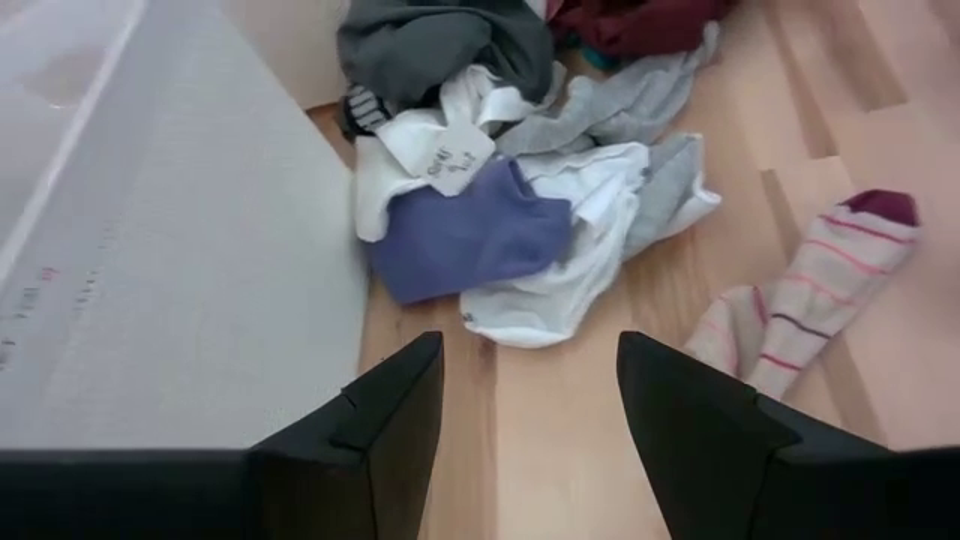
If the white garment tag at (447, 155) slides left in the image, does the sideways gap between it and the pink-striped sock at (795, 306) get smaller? no
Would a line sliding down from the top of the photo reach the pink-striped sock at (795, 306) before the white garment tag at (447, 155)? no
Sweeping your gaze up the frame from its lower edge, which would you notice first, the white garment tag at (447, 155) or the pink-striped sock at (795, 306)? the pink-striped sock
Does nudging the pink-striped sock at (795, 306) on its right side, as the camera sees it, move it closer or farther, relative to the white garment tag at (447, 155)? closer
